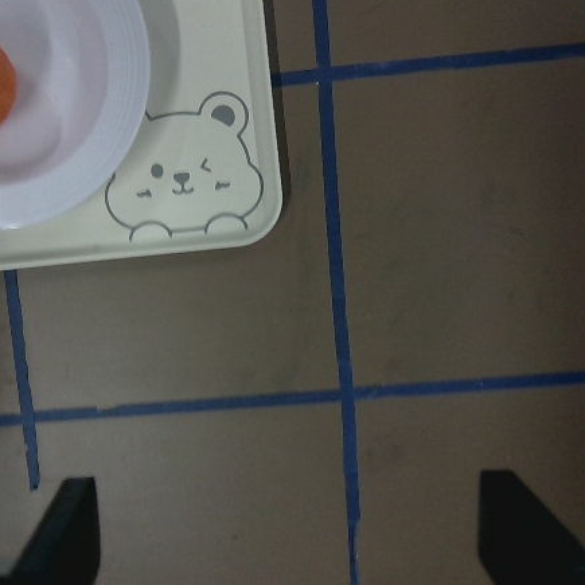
[request] The gripper must shift which way to line up with the white round plate at <57, 3>, left or right?
[reply] left
[request] In the hand cam, gripper up or down to aim squarely at the white round plate at <57, 3>?
[reply] up
[request] Quick check: fingertips to the white round plate at <57, 3>, along the approach axis, how far?
[reply] 0.309 m
